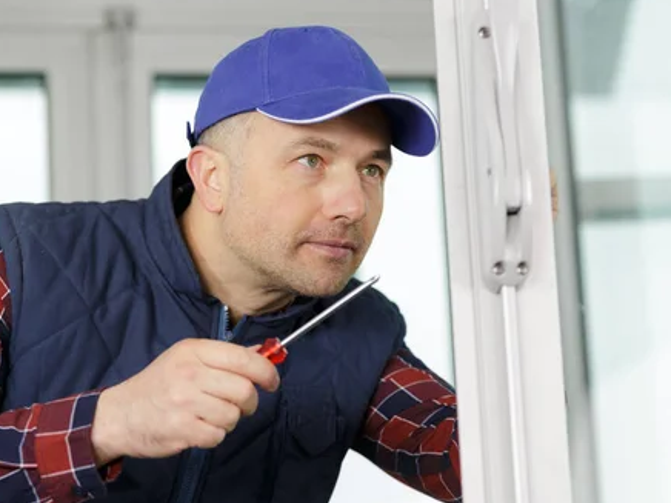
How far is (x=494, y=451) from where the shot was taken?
98 centimetres

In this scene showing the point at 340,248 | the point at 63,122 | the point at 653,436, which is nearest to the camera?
the point at 653,436

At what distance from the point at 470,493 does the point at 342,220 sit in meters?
0.52

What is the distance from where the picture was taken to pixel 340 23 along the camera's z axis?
9.54 ft

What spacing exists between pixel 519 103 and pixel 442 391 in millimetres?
762

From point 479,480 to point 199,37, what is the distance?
78.8 inches

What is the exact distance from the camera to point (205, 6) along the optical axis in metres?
2.85

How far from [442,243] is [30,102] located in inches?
37.2

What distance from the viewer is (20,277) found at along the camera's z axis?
148 cm

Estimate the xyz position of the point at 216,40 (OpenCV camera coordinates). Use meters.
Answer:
(-0.26, -0.45, 2.83)

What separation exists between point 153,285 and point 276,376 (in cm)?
47

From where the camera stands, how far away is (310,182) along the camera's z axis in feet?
4.80

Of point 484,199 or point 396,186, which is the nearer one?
point 484,199

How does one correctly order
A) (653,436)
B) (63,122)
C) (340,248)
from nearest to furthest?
1. (653,436)
2. (340,248)
3. (63,122)

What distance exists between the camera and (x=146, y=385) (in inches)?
44.4

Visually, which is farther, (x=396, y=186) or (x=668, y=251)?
(x=396, y=186)

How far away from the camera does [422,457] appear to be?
64.6 inches

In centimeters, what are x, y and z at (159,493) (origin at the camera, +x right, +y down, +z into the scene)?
(-21, 28, 153)

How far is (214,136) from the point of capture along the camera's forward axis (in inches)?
61.6

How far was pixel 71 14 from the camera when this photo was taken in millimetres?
2802

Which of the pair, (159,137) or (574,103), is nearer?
(574,103)

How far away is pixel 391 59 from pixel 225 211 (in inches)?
55.8

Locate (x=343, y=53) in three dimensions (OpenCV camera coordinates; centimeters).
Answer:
(1, -23, 150)
